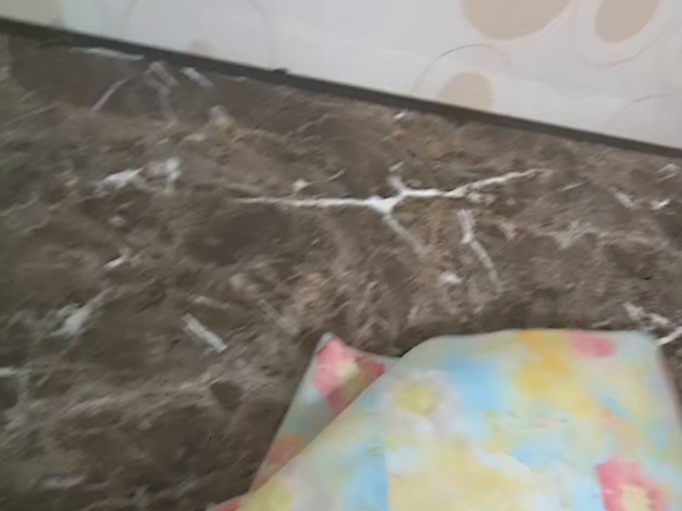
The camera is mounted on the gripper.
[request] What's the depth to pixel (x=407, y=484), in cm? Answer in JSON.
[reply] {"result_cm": 27.5}
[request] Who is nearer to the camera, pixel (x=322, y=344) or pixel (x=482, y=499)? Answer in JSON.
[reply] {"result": "pixel (x=482, y=499)"}
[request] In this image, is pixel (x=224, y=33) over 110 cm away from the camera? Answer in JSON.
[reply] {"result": false}
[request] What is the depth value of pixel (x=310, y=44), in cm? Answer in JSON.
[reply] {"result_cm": 52.9}
